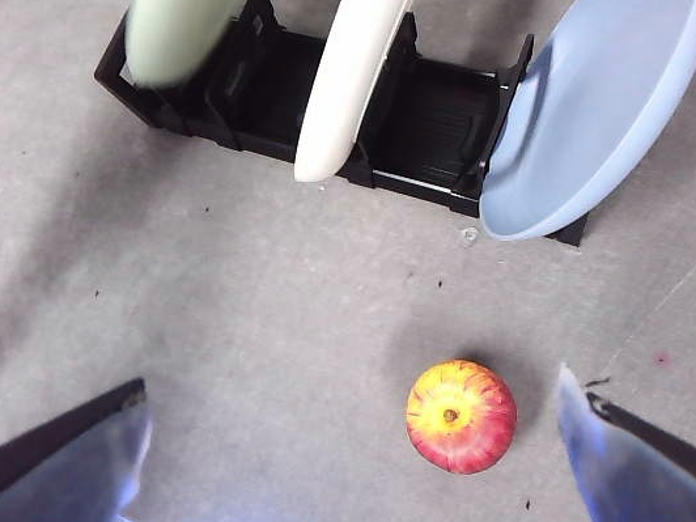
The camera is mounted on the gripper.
What is the separation between the fingertips and the apple seen at <461, 415>, in cm? about 24.4 cm
